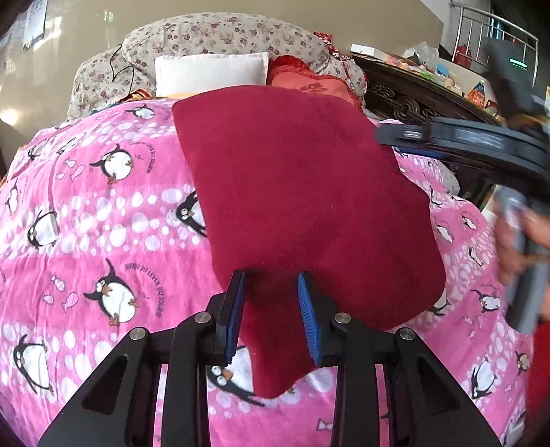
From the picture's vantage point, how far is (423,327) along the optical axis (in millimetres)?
151

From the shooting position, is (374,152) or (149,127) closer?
(374,152)

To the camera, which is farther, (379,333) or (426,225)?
(426,225)

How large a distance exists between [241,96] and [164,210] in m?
0.127

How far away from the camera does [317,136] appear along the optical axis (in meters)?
0.161

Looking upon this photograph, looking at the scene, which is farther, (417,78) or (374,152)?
(417,78)

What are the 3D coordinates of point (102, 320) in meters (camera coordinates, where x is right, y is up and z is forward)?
(-0.131, -0.073, 0.115)

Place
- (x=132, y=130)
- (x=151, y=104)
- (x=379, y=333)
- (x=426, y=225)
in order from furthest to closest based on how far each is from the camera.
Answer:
(x=151, y=104) > (x=132, y=130) > (x=426, y=225) > (x=379, y=333)

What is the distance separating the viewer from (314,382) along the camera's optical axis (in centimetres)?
11.8

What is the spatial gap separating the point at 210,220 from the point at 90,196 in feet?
0.451

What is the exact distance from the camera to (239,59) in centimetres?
60.6

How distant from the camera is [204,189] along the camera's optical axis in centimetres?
15.1

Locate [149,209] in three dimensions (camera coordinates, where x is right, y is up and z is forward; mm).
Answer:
(-111, 13, 172)

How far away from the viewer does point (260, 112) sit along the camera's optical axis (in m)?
0.167

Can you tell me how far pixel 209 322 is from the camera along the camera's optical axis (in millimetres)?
72

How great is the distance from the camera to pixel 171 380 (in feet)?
0.144

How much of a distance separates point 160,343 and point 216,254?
78 mm

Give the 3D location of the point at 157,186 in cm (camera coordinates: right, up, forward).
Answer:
(-10.8, 3.4, 17.9)

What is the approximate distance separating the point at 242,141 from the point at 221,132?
2.1 cm

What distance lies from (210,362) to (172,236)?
0.129 metres

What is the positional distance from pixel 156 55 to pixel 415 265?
0.924 m

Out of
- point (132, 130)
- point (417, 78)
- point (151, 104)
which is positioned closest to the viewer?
point (132, 130)

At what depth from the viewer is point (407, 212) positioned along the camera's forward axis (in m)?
0.141
